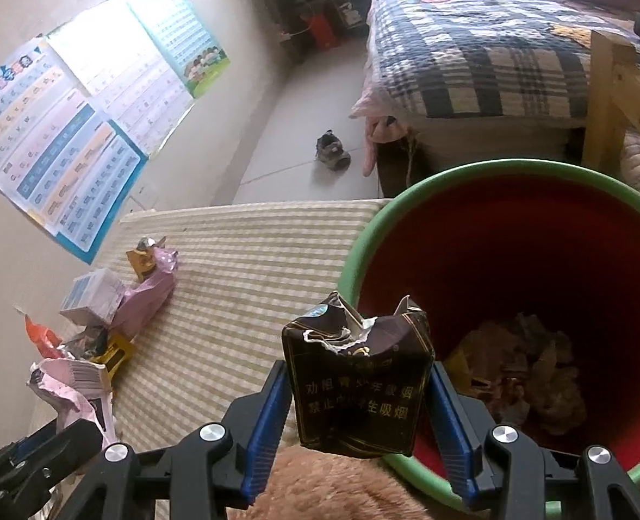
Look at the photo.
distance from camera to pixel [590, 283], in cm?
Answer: I'd say 23.5 cm.
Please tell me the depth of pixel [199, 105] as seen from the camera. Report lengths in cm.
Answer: 117.8 cm from the camera.
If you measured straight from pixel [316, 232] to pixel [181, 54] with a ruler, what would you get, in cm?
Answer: About 126.1 cm, straight-line.
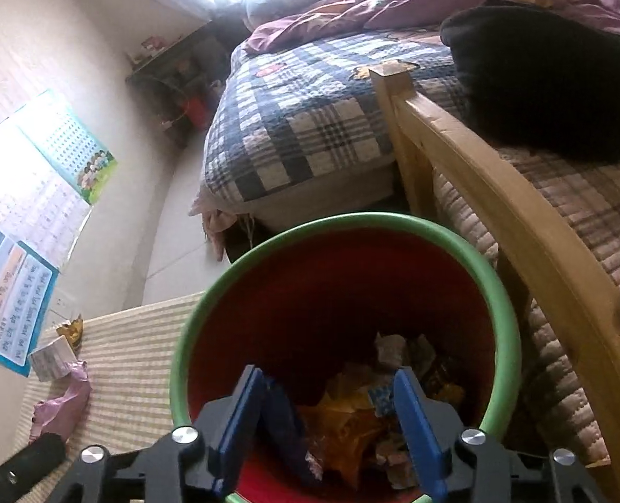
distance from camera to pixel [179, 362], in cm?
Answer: I'd say 23.2 cm.
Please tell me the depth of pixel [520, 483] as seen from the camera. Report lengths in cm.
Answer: 5.1 cm from the camera.
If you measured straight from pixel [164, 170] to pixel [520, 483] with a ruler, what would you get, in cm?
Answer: About 213.3 cm, straight-line.
